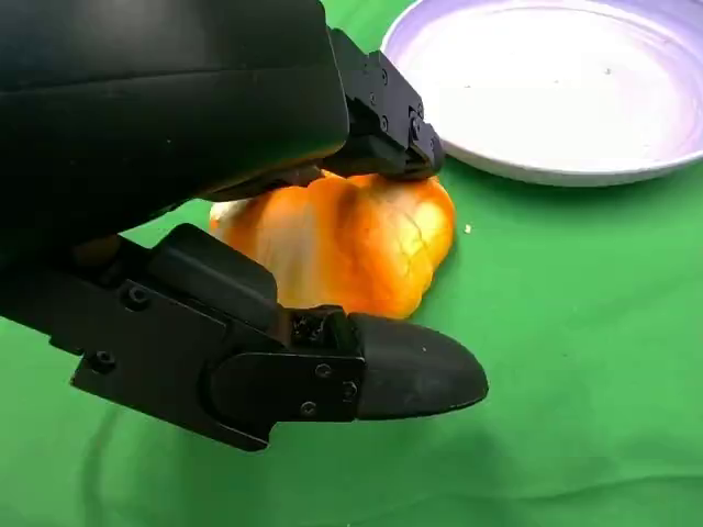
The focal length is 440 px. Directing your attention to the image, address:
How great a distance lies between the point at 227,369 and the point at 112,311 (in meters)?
0.02

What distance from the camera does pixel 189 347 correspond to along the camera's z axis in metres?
0.08

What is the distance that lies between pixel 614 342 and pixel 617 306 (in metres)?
0.01

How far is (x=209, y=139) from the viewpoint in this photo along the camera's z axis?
64 mm

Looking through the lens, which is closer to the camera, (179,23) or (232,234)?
(179,23)

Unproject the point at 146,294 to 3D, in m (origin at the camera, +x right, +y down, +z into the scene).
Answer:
(-0.037, 0.005, 0.076)

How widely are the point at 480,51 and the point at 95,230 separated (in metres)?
0.25

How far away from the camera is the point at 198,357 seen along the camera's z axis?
0.263ft

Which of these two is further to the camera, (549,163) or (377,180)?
(549,163)

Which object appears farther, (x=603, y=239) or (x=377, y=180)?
(x=603, y=239)

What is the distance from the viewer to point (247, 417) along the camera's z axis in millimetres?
85

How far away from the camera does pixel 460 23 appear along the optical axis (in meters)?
0.26

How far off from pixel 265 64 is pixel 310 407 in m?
0.07

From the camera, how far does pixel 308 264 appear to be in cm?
14.4

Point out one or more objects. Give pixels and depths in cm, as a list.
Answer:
- plate (527,169): 17.8 cm
- bun (352,243): 14.4 cm

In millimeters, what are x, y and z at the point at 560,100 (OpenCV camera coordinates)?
(105, -86, 222)

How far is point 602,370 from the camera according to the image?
145 mm

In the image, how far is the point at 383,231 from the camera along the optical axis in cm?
14.4
